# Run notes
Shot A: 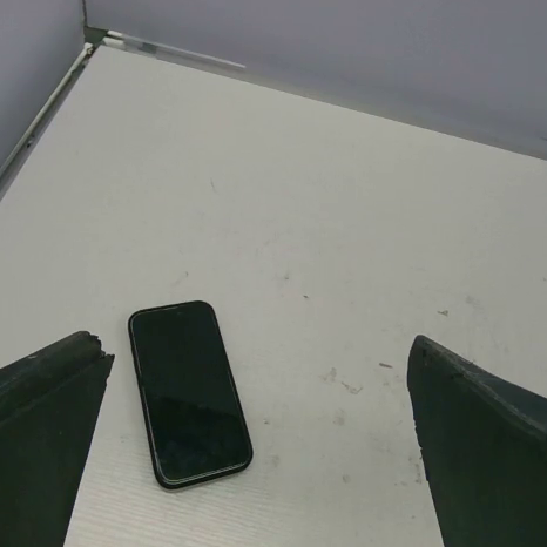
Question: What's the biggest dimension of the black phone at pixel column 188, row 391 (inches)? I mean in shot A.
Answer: 5.9in

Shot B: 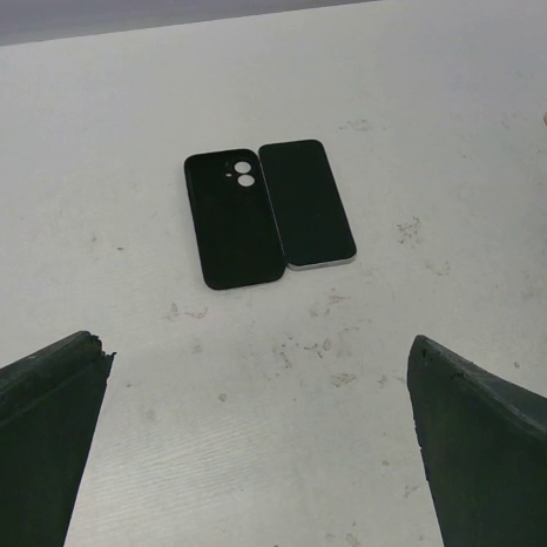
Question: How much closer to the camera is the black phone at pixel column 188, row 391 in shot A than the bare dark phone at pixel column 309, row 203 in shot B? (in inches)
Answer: 3.6in

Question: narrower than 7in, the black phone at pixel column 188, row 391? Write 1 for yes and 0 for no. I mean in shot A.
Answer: 1

